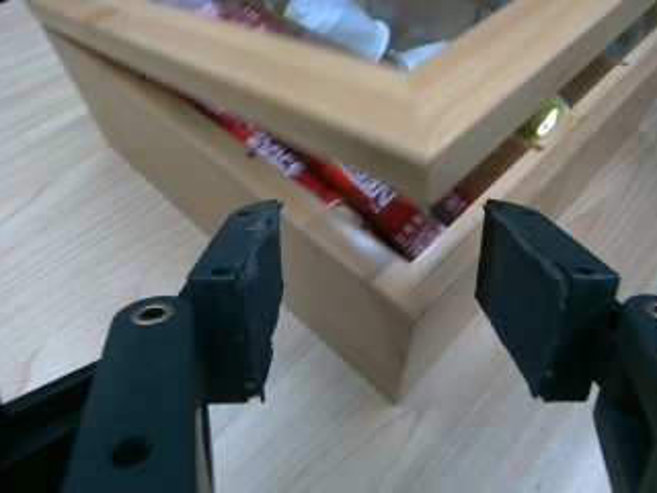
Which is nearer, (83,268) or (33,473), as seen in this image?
(33,473)

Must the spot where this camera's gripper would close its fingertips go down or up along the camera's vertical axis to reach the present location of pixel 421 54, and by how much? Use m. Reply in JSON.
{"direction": "up", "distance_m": 0.095}

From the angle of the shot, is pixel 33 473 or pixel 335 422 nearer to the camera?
pixel 33 473

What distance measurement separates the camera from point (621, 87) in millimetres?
170

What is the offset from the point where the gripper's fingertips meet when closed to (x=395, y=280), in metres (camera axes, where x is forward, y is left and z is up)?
(0.011, -0.003, -0.007)

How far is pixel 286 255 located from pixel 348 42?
0.118 m

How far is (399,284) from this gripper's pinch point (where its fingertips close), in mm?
14

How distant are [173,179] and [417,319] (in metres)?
0.146

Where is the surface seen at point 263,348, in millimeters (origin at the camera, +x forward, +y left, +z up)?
(90, 13, -20)

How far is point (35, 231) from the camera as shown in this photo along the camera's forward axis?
0.779ft

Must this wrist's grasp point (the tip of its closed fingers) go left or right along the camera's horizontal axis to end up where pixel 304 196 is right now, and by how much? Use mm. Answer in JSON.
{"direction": "left", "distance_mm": 23}

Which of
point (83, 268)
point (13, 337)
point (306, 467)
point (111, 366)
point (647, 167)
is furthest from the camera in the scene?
point (647, 167)

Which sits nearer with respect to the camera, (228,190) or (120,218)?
(228,190)

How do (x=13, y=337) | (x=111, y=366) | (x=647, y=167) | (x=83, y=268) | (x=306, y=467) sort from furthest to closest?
(x=647, y=167) > (x=83, y=268) > (x=13, y=337) > (x=306, y=467) > (x=111, y=366)

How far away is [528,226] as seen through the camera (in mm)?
89

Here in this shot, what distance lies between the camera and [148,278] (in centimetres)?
21.6

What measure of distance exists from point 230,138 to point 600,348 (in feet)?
0.433

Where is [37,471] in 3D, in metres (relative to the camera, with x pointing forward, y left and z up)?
(0.065, 0.041, -0.032)

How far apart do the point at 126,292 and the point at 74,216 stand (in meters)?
0.062

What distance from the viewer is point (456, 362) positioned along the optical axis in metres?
0.183

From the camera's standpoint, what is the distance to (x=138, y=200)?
0.246 metres

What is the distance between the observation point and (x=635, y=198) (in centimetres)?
23.0

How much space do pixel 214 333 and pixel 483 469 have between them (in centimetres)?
12.8

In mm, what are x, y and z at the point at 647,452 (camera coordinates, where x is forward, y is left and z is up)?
(62, -47, -30)

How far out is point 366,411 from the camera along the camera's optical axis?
0.569ft

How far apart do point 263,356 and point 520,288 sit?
0.053 meters

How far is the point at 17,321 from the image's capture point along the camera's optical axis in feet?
0.675
